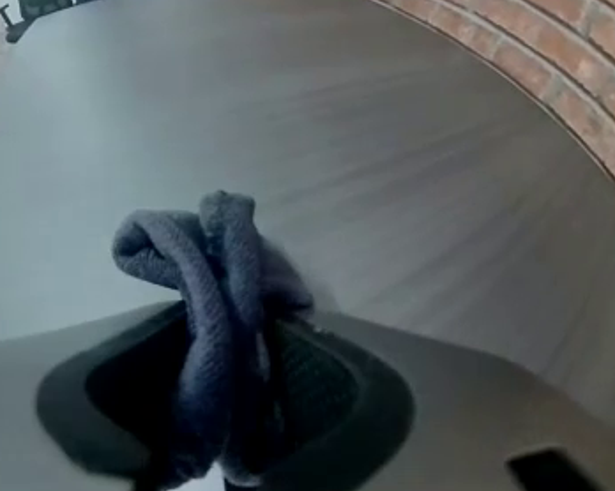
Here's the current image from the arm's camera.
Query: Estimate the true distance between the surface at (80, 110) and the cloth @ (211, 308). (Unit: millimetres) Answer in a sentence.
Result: A string stretched from the surface at (80, 110) to the cloth @ (211, 308) would measure 268 mm.
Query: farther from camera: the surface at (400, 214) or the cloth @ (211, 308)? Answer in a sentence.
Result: Ranking the surface at (400, 214) and the cloth @ (211, 308) by depth, the farther comes out as the surface at (400, 214).
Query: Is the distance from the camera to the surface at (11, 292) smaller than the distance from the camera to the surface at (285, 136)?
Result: Yes.
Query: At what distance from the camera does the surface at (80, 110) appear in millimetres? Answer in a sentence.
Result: From the lens, the surface at (80, 110) is about 182 mm away.
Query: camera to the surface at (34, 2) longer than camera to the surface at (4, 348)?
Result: Yes.
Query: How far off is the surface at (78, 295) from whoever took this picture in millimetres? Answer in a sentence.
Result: The camera sees the surface at (78, 295) at a depth of 125 mm.
